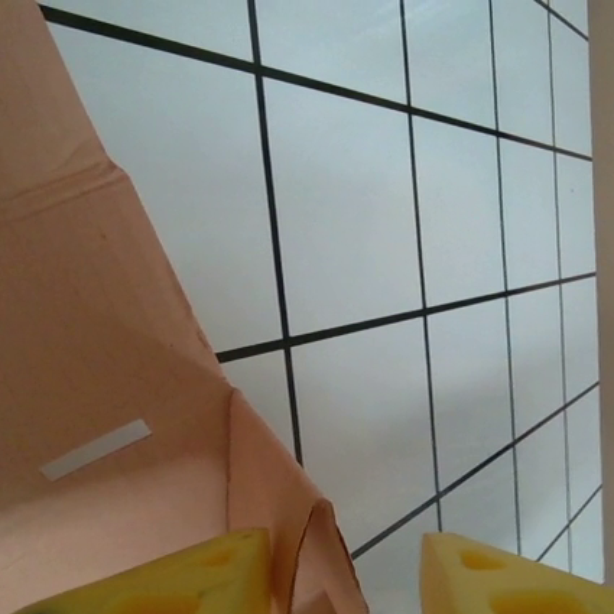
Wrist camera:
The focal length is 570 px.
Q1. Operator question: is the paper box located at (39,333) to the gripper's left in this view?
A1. yes

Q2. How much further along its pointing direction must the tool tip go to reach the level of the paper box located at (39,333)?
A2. ~3.9 cm

